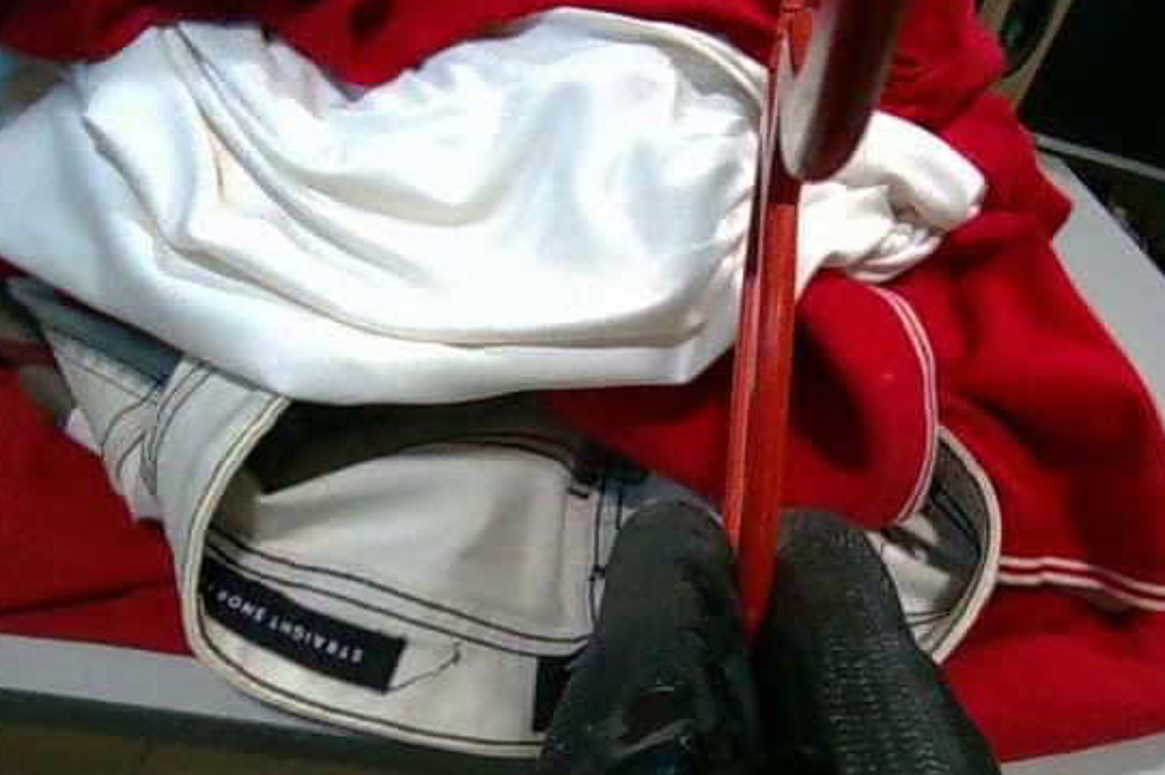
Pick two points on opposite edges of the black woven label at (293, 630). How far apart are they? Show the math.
True span: about 1.2 cm
Opposite edges: (283, 655), (303, 608)
Span in the image = sqrt((303 - 283)^2 + (655 - 608)^2) = 51 px
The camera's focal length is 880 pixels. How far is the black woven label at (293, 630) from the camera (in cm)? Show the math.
Depth = focal length * true span / span in the image = 880 * 1.2 / 51 = 20.7 cm
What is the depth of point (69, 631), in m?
0.215
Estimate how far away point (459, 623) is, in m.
0.225
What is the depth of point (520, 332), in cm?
19.6
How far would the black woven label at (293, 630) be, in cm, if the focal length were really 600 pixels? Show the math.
Depth = focal length * true span / span in the image = 600 * 1.2 / 51 = 14.1 cm
